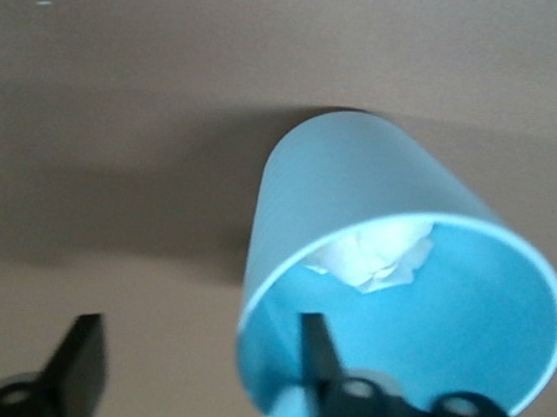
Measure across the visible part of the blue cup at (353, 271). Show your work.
Actual size ~ 6.4 cm
Endpoints: (244, 283), (536, 251)
Size in pixels = sqrt((536 - 244)**2 + (283 - 251)**2) = 294 px
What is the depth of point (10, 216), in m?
0.194
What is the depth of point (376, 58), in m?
0.173
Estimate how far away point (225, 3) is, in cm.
16.5
